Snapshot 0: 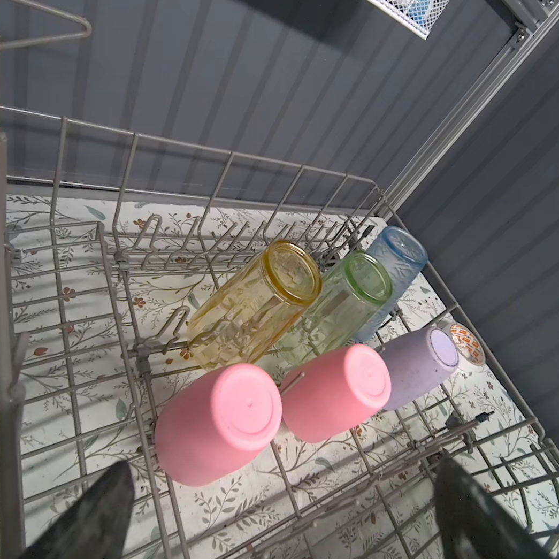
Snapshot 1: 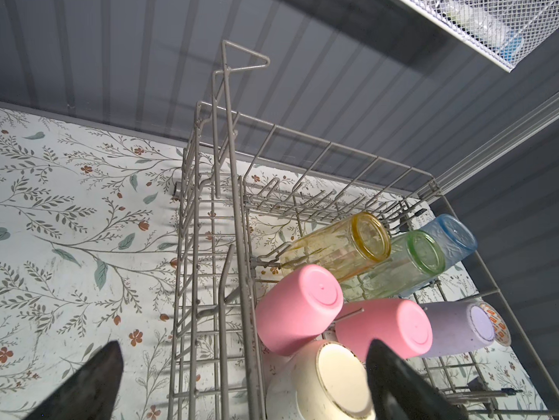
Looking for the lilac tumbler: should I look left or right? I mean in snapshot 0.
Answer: right
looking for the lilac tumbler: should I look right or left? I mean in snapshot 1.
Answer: right
